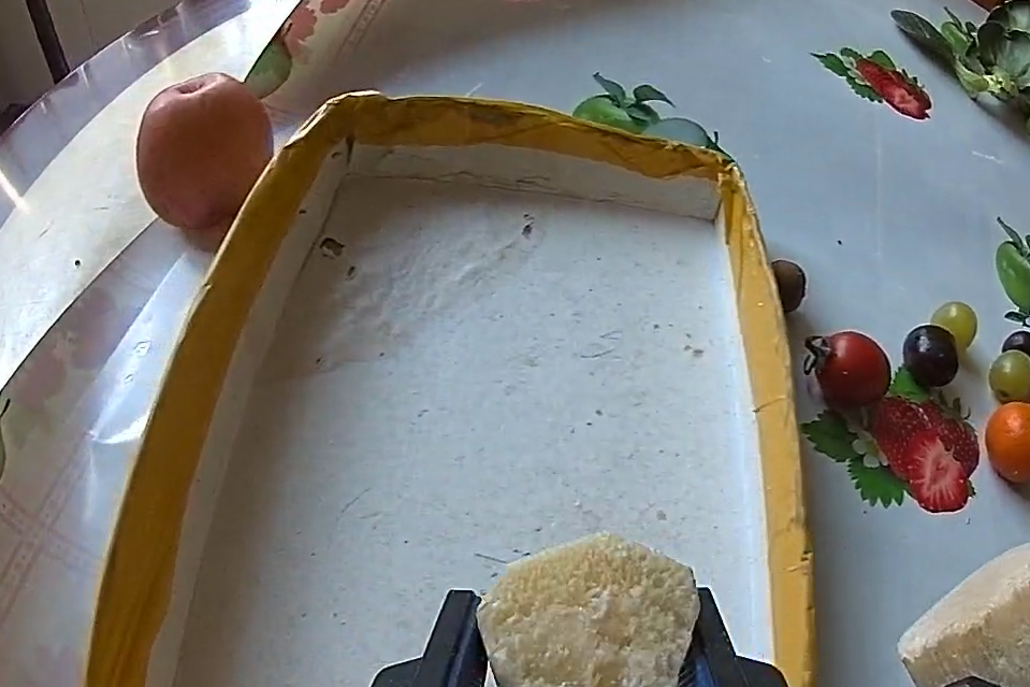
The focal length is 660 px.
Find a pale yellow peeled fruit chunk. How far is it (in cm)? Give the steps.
Location: (586, 645)
Edges: (492, 666), (698, 603)
Apparent size = sqrt((698 - 492)^2 + (666 - 603)^2) = 215 px
Actual size ≈ 3.4 cm
Distance = focal length * actual size / apparent size = 660 * 3.4 / 215 = 10.4 cm
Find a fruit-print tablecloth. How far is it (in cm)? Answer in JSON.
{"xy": [879, 196], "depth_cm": 32.0}
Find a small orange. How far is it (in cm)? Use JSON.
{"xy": [1021, 441], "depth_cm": 23.5}
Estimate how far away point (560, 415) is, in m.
0.234
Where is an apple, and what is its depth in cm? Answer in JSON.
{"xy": [203, 162], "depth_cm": 23.4}
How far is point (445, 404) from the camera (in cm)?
23.0
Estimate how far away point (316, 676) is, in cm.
17.6
